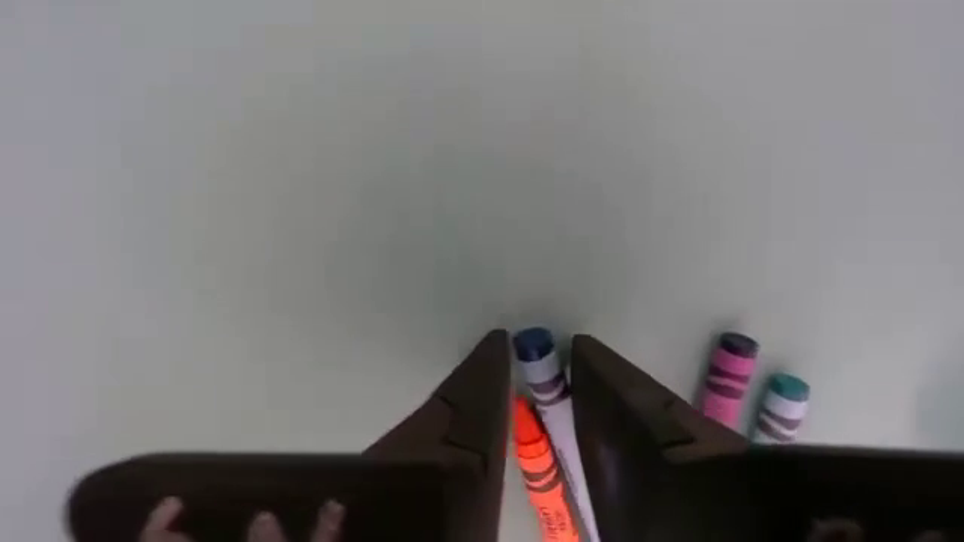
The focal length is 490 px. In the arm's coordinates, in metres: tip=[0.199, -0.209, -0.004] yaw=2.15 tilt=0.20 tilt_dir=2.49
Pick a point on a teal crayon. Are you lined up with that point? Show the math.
Teal crayon: pixel (780, 407)
Where the gripper would land: (531, 350)
Error right in the picture ≈ 0.068 m
Error up in the picture ≈ -0.022 m
Picture right, in the arm's axes = (cos(yaw), sin(yaw)) = (cos(2.15), sin(2.15)) = (-0.547, 0.837)
Picture up, in the arm's axes = (-sin(yaw), cos(yaw)) = (-0.837, -0.547)
Move = error right × picture right + error up × picture up = 0.068 × (-0.547, 0.837) + (-0.022) × (-0.837, -0.547) = (-0.019, 0.069) m
Target = tip + move = (0.199, -0.209) + (-0.019, 0.069) = (0.180, -0.140) m
Distance to move = √((-0.019)² + 0.069²) = 0.072 m
Lined up (within 0.02 m)? 0.072 ≥ 0.02, so no
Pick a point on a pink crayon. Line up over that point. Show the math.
Pink crayon: pixel (729, 375)
Where the gripper would land: (531, 350)
Error right in the picture ≈ 0.051 m
Error up in the picture ≈ -0.010 m
Picture right, in the arm's axes = (cos(yaw), sin(yaw)) = (cos(2.15), sin(2.15)) = (-0.547, 0.837)
Picture up, in the arm's axes = (-sin(yaw), cos(yaw)) = (-0.837, -0.547)
Move = error right × picture right + error up × picture up = 0.051 × (-0.547, 0.837) + (-0.010) × (-0.837, -0.547) = (-0.020, 0.048) m
Target = tip + move = (0.199, -0.209) + (-0.020, 0.048) = (0.179, -0.161) m
Distance to move = √((-0.020)² + 0.048²) = 0.052 m
Lined up before moving (within 0.02 m)? 0.052 ≥ 0.02, so no
